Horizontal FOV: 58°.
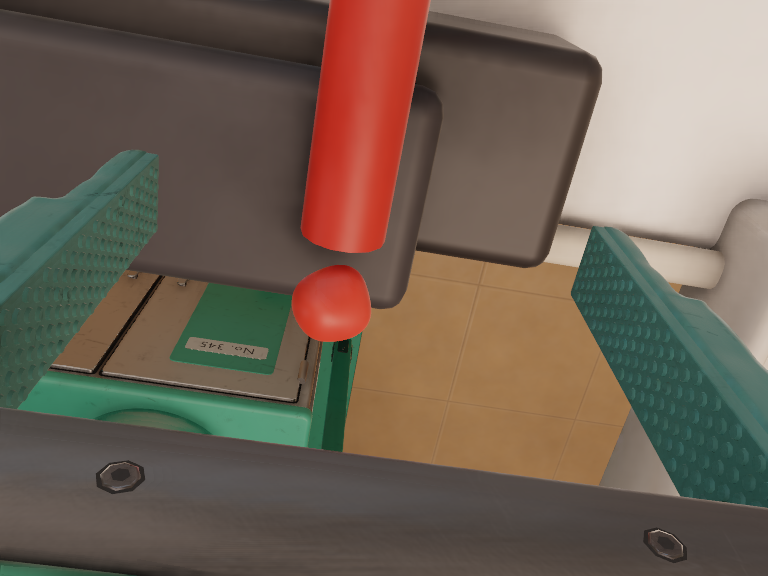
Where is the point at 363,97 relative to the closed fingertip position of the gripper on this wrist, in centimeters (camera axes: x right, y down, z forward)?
(-0.3, -3.9, -0.1)

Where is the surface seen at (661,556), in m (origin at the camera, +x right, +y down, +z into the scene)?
(0.030, 0.029, 0.073)

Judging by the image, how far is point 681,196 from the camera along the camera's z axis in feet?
1.116

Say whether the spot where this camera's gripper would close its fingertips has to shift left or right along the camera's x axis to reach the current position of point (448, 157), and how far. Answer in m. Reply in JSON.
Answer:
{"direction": "right", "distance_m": 0.028}

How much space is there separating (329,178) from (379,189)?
0.017 meters

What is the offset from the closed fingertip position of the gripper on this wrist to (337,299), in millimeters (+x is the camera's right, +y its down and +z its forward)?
(-13, 22, 19)

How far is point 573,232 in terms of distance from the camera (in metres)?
0.337

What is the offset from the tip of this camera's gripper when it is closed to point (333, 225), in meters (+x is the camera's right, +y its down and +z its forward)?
(-0.014, -0.002, 0.017)

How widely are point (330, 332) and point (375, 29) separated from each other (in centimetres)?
9.6

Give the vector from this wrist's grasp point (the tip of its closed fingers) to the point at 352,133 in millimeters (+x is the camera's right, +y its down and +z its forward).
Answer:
(-7, -29, 4)

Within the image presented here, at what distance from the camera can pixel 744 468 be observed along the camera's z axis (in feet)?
0.390

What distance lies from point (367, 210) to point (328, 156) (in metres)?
0.022

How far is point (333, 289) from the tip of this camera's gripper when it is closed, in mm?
30

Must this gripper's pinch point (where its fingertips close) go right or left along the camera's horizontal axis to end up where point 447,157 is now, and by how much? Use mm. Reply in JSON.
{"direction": "right", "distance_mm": 28}

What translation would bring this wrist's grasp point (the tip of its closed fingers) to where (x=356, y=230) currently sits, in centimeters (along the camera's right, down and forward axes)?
(-0.6, -0.1, 1.8)

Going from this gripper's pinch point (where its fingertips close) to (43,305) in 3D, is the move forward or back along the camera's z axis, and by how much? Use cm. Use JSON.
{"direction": "back", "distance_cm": 7.5}

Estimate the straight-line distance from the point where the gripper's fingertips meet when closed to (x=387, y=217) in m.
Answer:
0.028

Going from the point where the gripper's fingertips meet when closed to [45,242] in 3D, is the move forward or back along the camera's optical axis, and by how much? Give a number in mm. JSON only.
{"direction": "back", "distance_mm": 71}

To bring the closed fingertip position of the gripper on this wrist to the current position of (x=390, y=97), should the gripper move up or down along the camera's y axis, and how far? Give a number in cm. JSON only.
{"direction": "up", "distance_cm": 3.9}

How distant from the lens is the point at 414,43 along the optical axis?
8.07 inches
